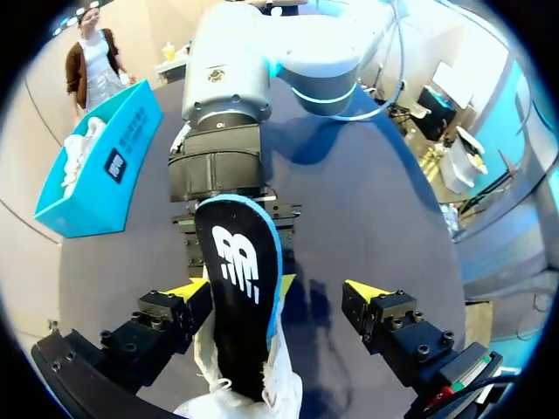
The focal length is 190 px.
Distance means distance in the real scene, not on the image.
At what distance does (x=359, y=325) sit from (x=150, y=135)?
52.9 centimetres

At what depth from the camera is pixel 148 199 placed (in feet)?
0.946

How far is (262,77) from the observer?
145mm

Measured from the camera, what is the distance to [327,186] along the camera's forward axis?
29.9cm

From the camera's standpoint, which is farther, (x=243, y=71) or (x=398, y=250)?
(x=398, y=250)

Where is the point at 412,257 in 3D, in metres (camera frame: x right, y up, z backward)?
(0.225, -0.072, -0.243)

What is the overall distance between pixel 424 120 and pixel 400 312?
8.377 ft

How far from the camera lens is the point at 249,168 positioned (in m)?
0.113

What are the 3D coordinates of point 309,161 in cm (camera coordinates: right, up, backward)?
(5.7, 9.4, -32.2)

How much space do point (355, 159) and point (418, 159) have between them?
1.713 metres

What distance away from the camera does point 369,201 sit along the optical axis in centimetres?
28.7

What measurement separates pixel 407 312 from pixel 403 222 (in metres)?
0.265

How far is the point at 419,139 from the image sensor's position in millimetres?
1564

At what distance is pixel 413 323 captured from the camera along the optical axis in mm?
51

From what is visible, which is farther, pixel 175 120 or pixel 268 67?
pixel 175 120

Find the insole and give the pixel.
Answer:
(237,289)

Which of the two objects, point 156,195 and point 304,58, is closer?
point 304,58

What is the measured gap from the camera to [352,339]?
195 millimetres
